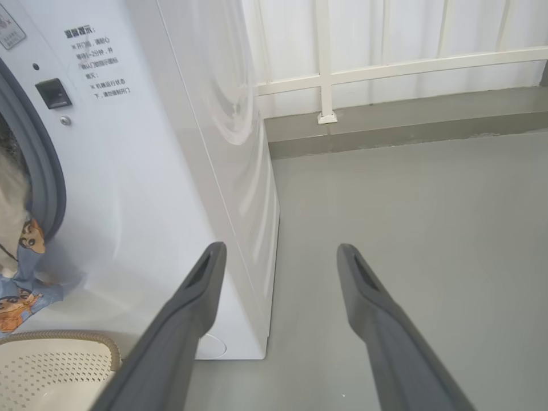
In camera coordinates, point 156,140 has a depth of 22 cm.
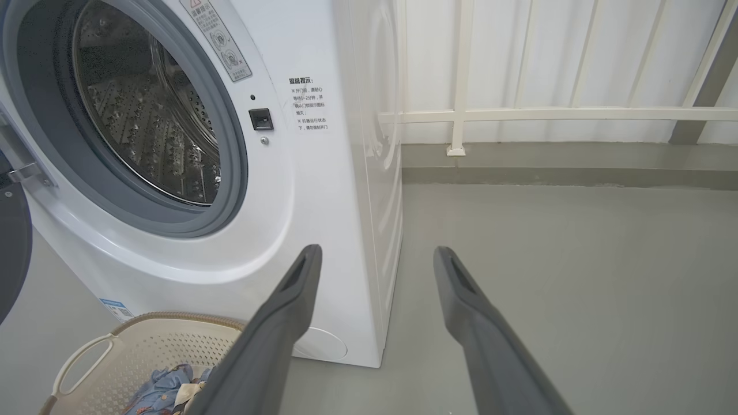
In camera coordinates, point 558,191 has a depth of 92 cm.
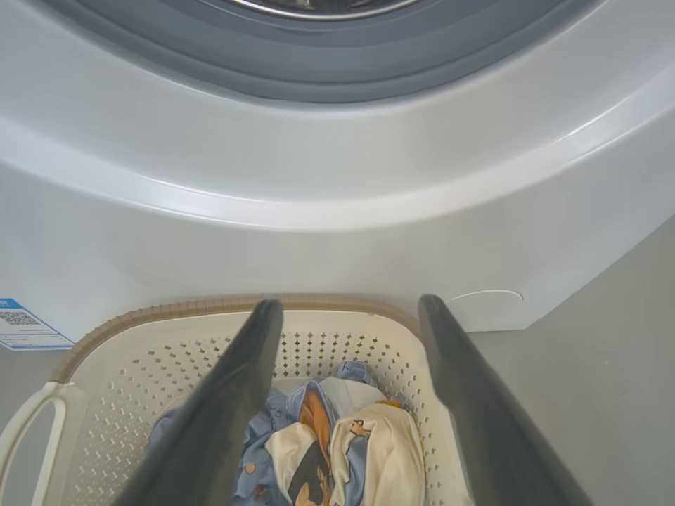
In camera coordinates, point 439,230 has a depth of 25 cm.
